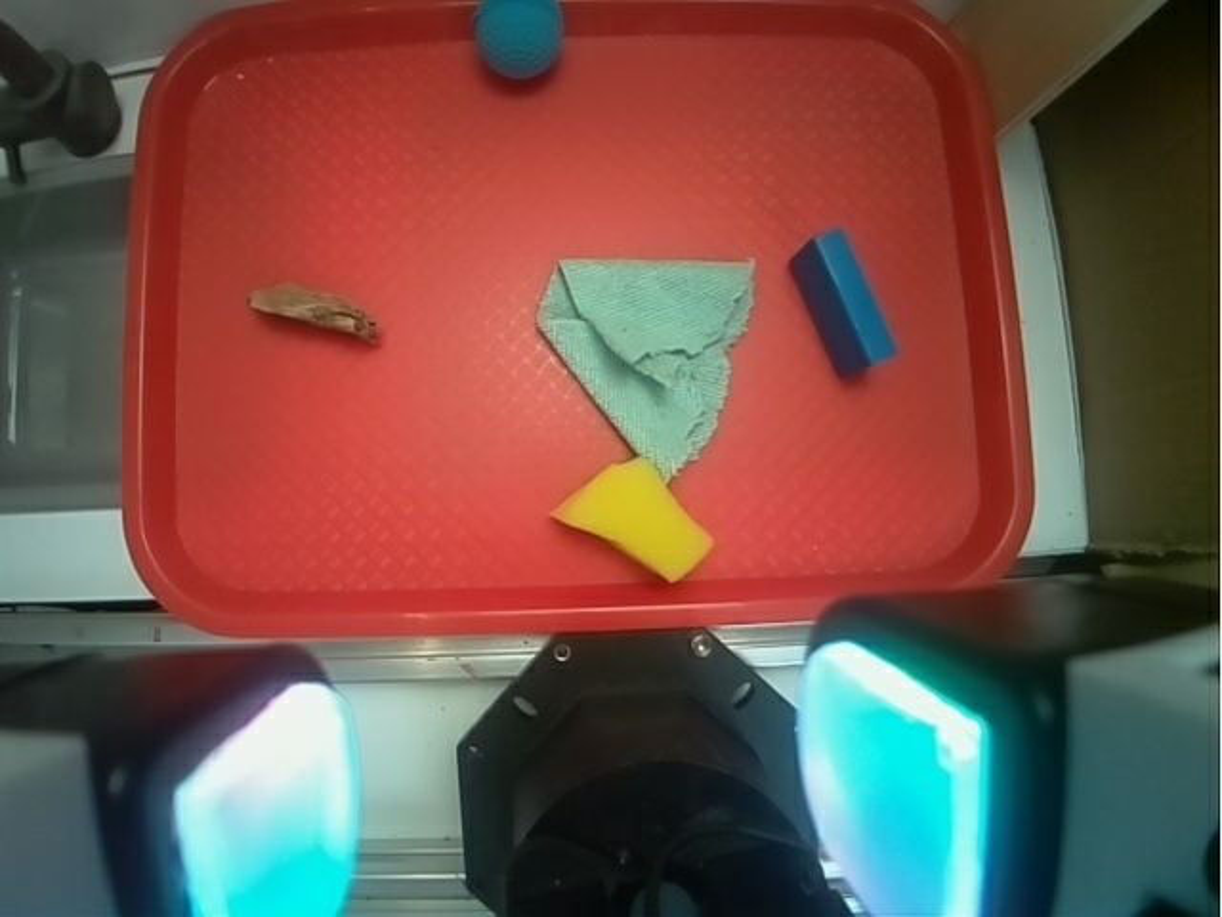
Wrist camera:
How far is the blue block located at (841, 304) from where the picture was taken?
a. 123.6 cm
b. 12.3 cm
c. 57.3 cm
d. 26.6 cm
d
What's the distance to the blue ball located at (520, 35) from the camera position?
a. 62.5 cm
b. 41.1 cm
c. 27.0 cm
c
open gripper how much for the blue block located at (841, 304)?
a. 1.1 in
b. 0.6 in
a
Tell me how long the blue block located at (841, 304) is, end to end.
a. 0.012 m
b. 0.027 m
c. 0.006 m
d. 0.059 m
d
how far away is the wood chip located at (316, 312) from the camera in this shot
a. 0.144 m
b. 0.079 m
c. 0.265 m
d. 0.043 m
c
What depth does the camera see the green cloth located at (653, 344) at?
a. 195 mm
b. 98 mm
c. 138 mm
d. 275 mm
d
